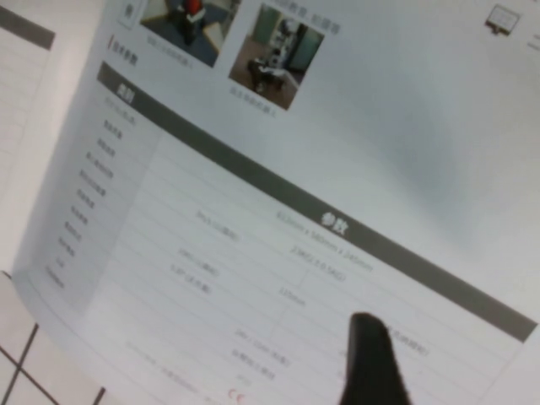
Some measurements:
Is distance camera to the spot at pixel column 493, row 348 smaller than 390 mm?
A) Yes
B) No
A
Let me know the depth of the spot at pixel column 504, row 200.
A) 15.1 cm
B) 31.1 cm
A
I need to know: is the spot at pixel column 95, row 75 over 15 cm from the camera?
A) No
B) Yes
B
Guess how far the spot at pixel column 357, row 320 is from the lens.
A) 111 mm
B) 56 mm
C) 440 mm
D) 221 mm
A
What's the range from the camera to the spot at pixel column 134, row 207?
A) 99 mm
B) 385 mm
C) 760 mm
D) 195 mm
D
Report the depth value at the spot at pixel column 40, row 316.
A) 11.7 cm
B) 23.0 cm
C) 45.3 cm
B
